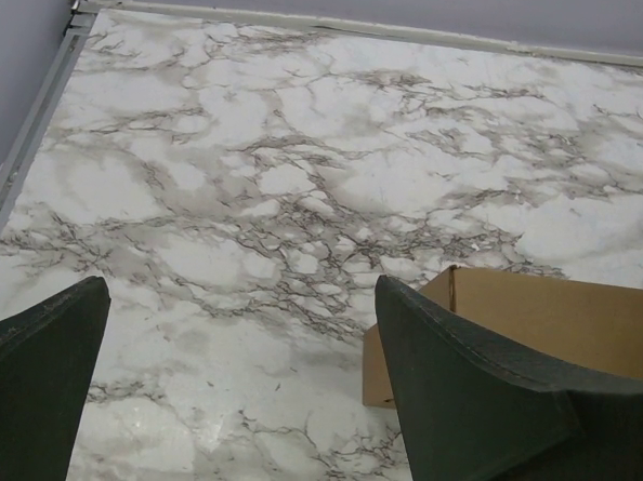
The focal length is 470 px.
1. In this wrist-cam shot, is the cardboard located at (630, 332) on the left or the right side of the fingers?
right
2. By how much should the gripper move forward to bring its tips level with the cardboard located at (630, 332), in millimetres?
about 23 mm
